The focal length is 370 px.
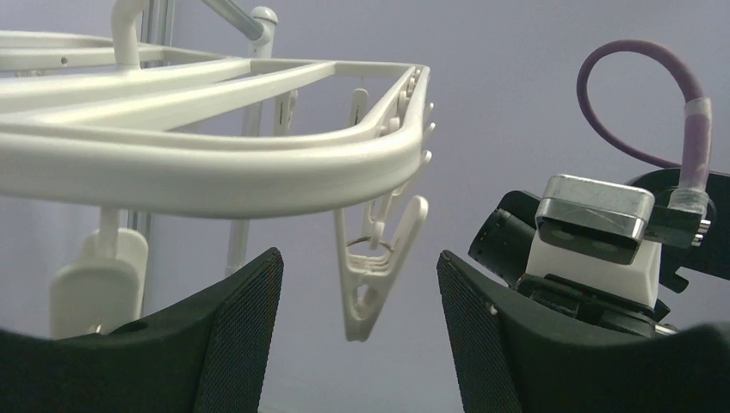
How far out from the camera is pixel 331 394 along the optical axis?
0.608 metres

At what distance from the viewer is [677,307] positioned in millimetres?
499

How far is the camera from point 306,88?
590 millimetres

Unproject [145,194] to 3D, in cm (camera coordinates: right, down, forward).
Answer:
(-4.7, -0.3, 7.7)

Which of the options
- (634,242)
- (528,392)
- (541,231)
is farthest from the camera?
(541,231)

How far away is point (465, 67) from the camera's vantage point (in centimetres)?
53.1

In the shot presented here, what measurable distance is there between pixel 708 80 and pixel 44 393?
668 mm

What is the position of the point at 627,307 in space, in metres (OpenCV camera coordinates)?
(0.130, 0.048, 0.182)

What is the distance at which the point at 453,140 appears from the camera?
0.540 meters

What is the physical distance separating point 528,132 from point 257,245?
1.500 feet

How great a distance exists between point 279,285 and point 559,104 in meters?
0.504

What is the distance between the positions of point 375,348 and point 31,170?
0.571 m

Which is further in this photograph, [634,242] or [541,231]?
[541,231]

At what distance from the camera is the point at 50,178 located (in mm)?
76

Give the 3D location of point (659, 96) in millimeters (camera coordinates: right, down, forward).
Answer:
(387, -150, 483)

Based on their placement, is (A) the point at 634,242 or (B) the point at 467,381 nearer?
(B) the point at 467,381

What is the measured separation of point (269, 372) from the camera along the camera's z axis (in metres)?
0.628

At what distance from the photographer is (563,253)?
195mm

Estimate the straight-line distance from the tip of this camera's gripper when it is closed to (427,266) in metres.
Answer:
0.437

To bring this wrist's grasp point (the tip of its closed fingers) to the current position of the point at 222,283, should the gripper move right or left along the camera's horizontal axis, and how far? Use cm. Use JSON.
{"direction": "left", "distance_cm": 4.0}

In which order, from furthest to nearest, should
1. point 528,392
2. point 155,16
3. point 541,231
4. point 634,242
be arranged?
1. point 155,16
2. point 541,231
3. point 634,242
4. point 528,392

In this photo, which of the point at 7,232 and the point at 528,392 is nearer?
the point at 528,392

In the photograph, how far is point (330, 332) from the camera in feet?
1.984

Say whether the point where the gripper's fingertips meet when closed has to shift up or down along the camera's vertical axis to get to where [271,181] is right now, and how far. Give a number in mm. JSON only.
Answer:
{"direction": "up", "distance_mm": 25}

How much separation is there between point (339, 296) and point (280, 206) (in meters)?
0.534

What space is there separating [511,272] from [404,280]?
307 millimetres

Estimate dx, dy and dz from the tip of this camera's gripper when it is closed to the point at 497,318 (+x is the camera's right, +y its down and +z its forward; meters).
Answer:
(0.032, 0.006, -0.064)
